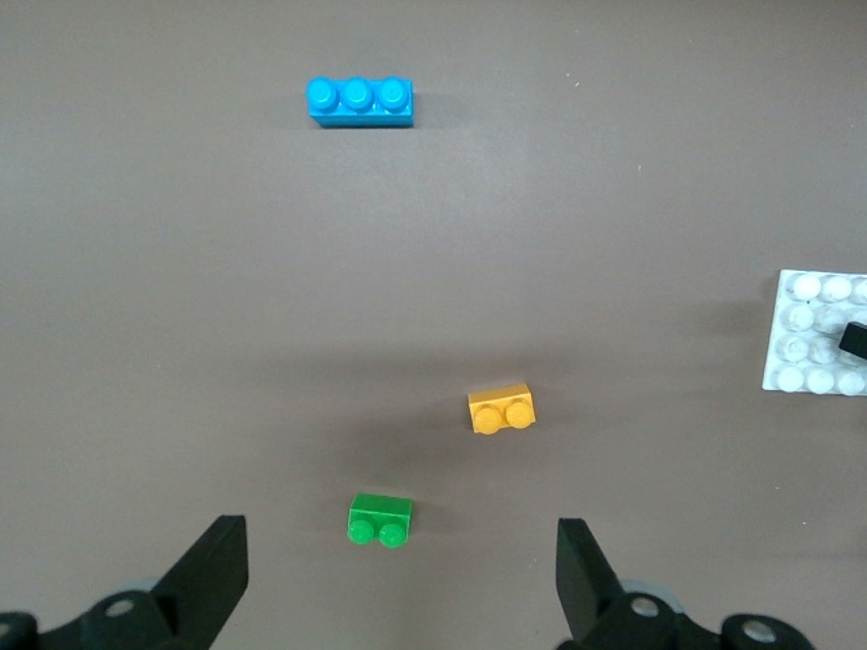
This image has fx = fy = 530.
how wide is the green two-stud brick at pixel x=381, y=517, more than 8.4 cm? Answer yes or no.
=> No.
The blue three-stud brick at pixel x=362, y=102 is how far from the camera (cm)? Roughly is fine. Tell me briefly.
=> The camera sees the blue three-stud brick at pixel x=362, y=102 at a depth of 47 cm.
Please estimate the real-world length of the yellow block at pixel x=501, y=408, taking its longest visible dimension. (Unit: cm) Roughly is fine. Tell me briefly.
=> End to end, the yellow block at pixel x=501, y=408 spans about 6 cm.
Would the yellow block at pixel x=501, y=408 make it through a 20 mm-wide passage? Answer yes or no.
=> No.
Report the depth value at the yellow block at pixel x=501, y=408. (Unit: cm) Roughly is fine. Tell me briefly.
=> Measured from the camera, the yellow block at pixel x=501, y=408 is 51 cm away.
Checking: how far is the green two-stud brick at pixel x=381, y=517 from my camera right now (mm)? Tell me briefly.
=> The camera sees the green two-stud brick at pixel x=381, y=517 at a depth of 538 mm.
